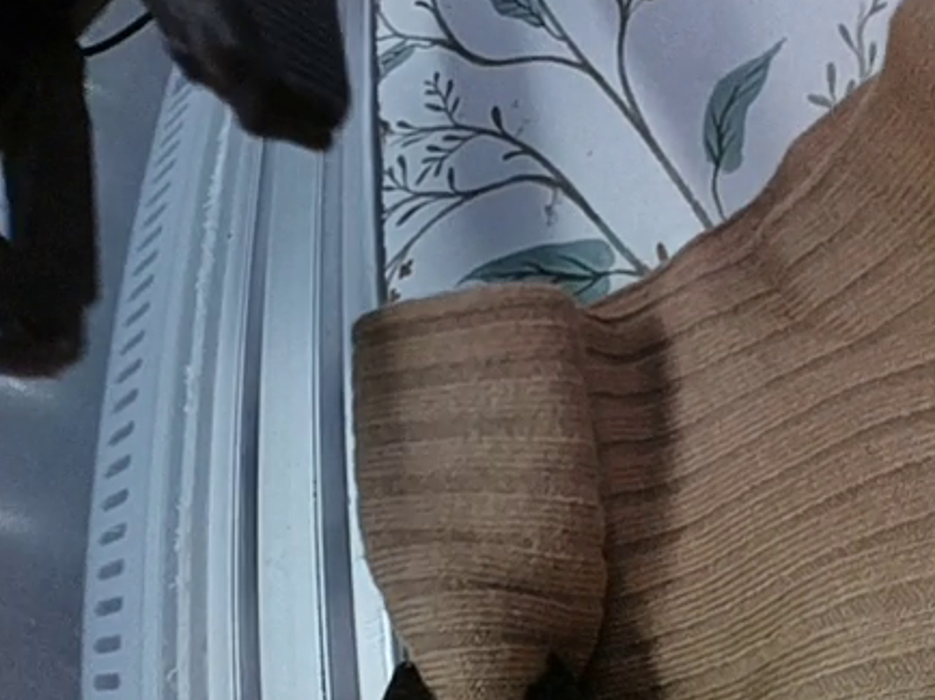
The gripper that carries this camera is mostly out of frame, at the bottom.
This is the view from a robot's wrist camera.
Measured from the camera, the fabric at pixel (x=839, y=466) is 3 in away.
